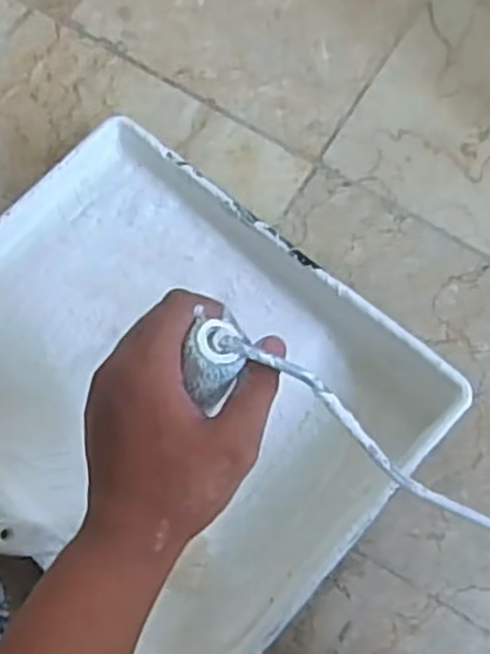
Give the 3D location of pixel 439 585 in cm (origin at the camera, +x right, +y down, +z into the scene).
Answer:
(14.0, 18.6, 56.9)

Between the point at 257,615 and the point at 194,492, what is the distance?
237 mm

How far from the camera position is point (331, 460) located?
58.3 centimetres

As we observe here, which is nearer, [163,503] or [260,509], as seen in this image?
[163,503]

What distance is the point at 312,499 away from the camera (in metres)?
0.58

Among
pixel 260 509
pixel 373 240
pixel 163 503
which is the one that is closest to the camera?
pixel 163 503

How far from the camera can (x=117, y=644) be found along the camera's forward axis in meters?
0.35

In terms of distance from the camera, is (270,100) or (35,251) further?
(270,100)

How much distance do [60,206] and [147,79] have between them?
152mm

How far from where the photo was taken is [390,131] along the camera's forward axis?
2.195ft

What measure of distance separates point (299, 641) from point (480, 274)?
0.32 m

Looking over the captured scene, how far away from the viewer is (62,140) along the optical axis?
66.6 cm

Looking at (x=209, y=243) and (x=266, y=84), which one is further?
(x=266, y=84)

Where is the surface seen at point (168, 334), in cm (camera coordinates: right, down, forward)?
(-3.7, 0.4, 37.9)

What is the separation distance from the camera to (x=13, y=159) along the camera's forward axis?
66.0 centimetres

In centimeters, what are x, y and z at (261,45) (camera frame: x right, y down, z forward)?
(1.5, -25.3, 69.3)

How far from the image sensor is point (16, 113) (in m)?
0.67

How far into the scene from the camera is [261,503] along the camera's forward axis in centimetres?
58.3

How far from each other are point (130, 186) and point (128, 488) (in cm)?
32.9

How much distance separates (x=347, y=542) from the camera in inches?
19.60

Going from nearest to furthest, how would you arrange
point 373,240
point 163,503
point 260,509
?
point 163,503, point 260,509, point 373,240

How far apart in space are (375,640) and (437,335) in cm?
23.3

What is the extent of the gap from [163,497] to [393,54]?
0.49m
